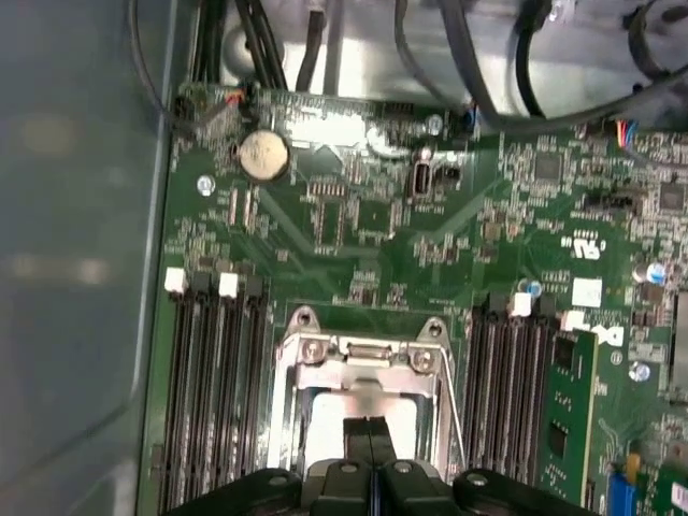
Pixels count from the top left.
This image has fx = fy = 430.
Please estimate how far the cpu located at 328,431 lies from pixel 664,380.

150 millimetres

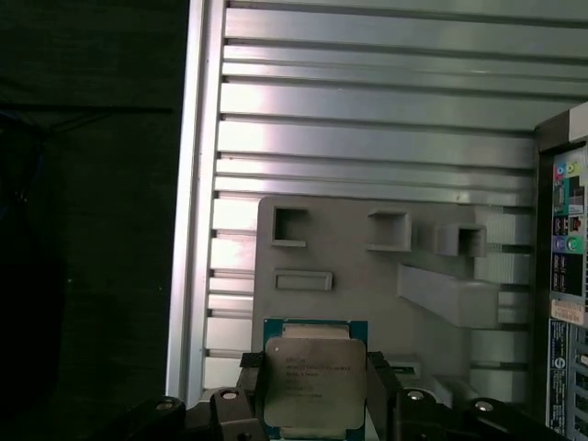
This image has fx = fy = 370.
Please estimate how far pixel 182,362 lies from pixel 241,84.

289 millimetres

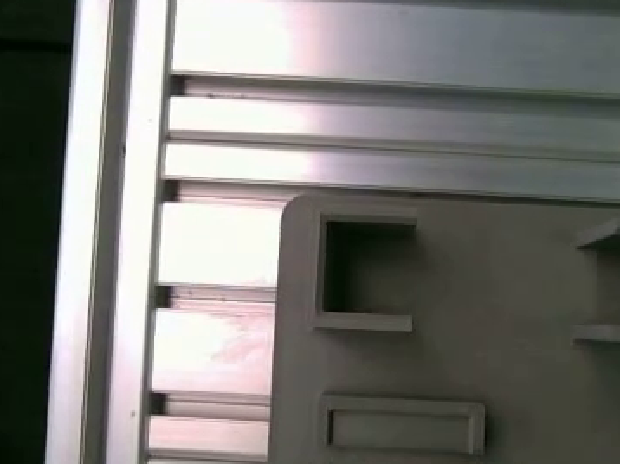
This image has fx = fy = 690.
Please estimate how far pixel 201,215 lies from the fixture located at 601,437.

168 millimetres

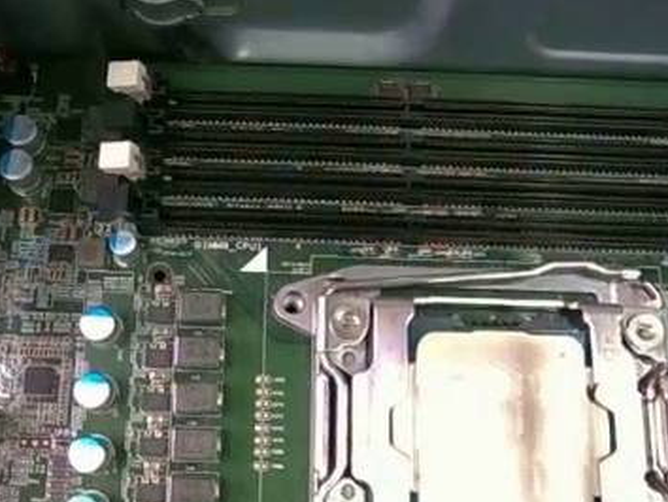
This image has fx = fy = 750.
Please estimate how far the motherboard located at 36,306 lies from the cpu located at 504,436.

111 millimetres

